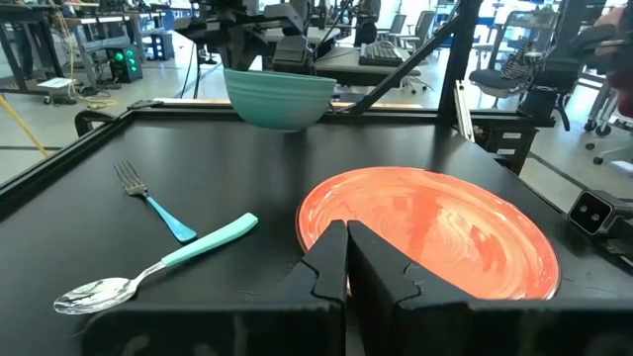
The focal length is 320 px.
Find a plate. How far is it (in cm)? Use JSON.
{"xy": [453, 226], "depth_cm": 37.7}
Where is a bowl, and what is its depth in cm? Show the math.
Location: (280, 100)
Opposite edges: (229, 95), (326, 106)
Size in pixels = sqrt((326 - 229)^2 + (106 - 95)^2) = 98 px
True size: about 12.3 cm
Depth = focal length * true size / size in pixels = 320 * 12.3 / 98 = 40.2 cm
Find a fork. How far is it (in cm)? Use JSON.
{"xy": [135, 187], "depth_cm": 44.8}
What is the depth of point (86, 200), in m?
0.418
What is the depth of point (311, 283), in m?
0.064
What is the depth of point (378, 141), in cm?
62.8
